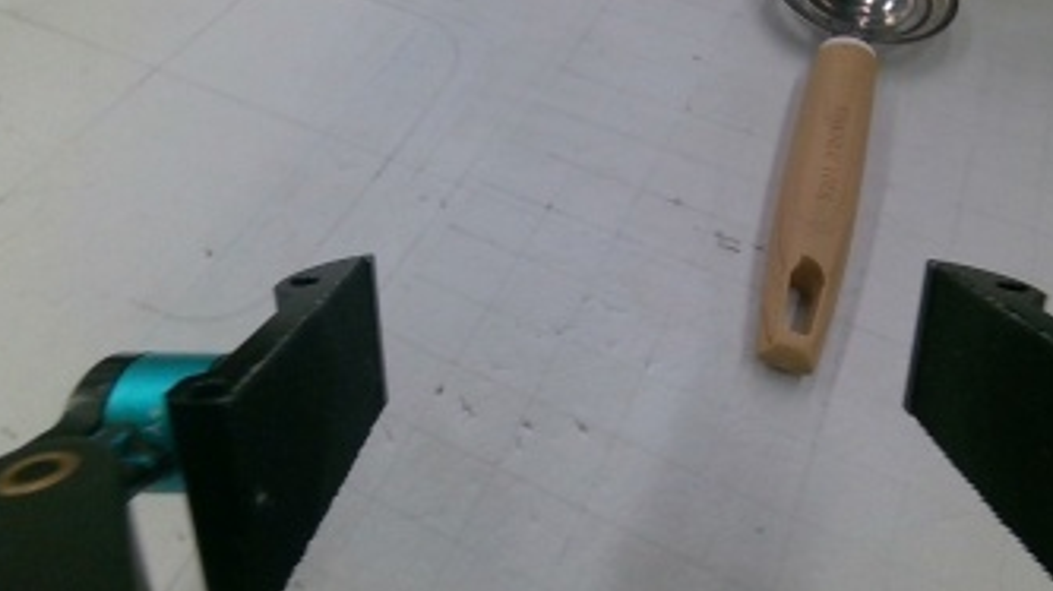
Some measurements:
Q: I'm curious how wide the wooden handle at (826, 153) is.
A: 2.3 centimetres
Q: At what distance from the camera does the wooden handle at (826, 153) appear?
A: 20.8 centimetres
